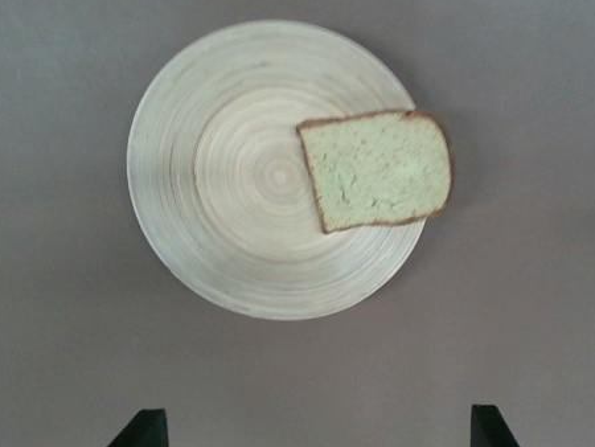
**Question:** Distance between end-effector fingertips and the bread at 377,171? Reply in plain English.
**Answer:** The distance from the fingertips to the bread at 377,171 is 346 millimeters.

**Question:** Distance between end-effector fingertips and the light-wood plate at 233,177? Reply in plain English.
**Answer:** The distance from the fingertips to the light-wood plate at 233,177 is 404 millimeters.

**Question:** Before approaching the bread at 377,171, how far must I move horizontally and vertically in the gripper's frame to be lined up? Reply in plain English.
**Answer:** The sideways and vertical offset from the gripper's axis to the bread at 377,171 is 32 millimeters to the right and 82 millimeters up.

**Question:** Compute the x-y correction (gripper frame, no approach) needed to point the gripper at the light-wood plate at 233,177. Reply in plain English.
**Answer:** To line the gripper up with the light-wood plate at 233,177 in its own frame, it should move 117 millimeters to the left and 76 millimeters up.

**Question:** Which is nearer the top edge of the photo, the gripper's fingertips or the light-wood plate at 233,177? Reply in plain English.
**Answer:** The light-wood plate at 233,177 is closer to the top edge than the gripper's fingertips.

